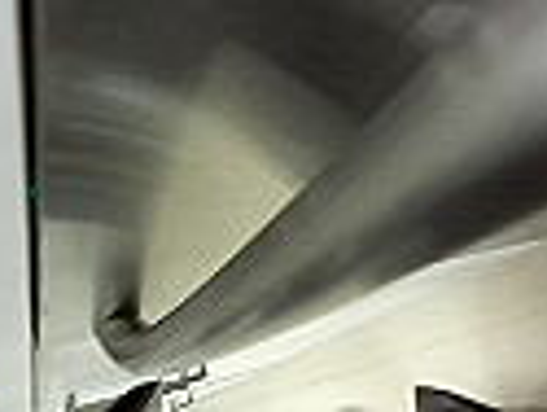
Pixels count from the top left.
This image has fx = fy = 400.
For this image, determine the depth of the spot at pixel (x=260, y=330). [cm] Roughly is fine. 14
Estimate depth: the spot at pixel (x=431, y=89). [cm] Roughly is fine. 9
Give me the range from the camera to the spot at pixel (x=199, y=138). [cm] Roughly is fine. 12
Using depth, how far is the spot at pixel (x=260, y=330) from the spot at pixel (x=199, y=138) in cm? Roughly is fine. 7
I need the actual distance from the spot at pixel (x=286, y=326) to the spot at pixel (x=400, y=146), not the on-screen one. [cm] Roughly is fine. 8
